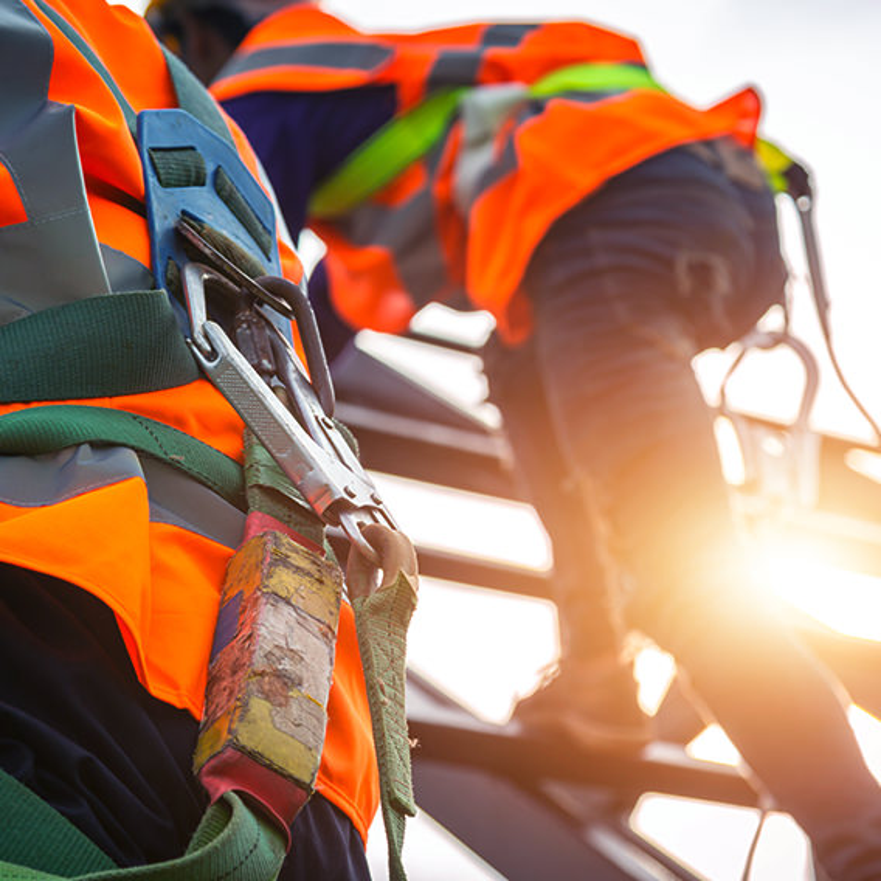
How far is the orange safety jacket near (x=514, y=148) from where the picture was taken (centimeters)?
The depth is 161.5 cm.
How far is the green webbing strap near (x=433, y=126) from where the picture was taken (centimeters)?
The depth is 173.1 cm.
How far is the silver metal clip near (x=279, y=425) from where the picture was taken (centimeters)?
The depth is 104.2 cm.
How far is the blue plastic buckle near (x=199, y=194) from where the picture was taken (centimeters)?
The depth is 111.9 cm.
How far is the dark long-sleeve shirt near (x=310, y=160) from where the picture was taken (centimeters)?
The depth is 171.1 cm.
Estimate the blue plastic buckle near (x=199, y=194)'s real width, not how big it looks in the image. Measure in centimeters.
Roughly 7.6 cm.
